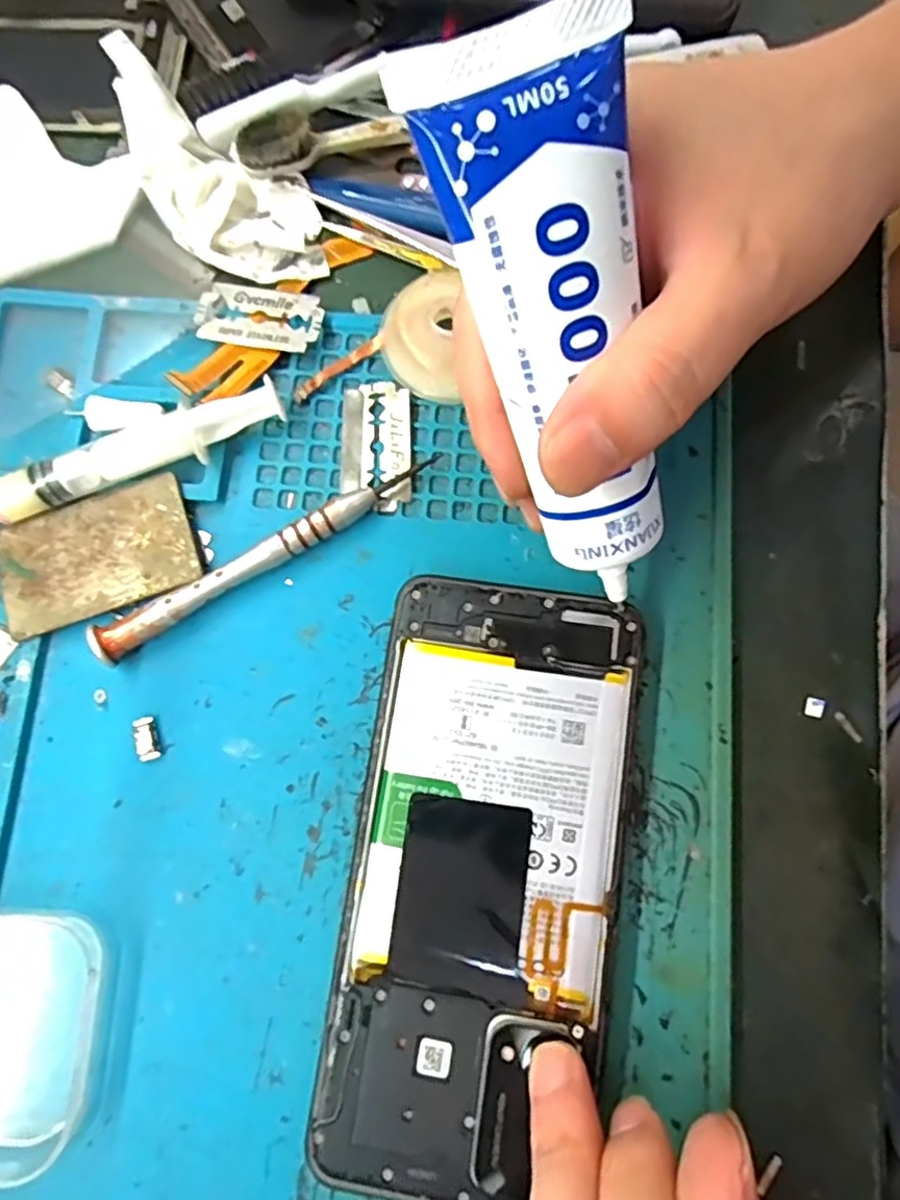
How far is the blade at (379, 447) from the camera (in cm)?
22.1
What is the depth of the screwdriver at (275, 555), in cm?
21.0
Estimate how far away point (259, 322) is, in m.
0.227
